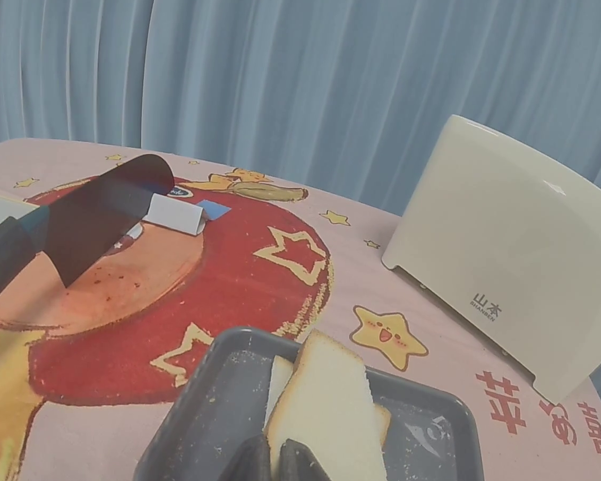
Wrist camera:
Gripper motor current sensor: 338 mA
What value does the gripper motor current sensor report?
The gripper motor current sensor reports 338 mA.
Say whether pixel x=479, y=206 is located less than 0.31 m from the camera that shot this. Answer yes or no.
Yes
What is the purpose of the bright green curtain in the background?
The curtain in the background is blue-grey rather than bright green, and it appears to serve as a backdrop.
Check the photo: how much farther is pixel x=335, y=114 than pixel x=250, y=309, in meters? Number only.
0.677
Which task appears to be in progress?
Apparently handling bread for toasting
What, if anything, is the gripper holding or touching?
Apparently a slice of bread
What's the depth to the bread at x=337, y=424, in meters? Number only.
0.087
